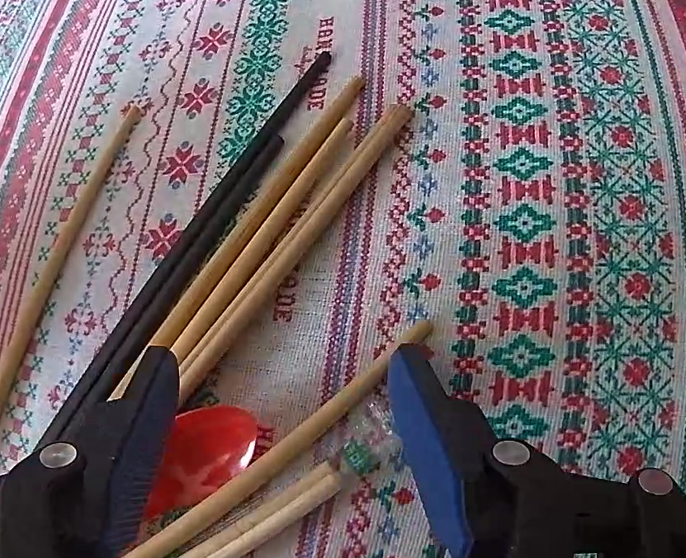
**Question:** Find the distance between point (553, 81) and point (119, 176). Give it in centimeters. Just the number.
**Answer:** 16.0

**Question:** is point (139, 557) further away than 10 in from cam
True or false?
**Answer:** False

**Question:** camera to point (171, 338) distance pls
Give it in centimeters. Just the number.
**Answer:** 15.0

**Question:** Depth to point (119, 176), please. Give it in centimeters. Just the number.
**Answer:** 18.1

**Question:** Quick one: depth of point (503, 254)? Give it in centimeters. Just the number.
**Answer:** 13.1

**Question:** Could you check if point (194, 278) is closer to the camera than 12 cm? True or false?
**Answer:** False

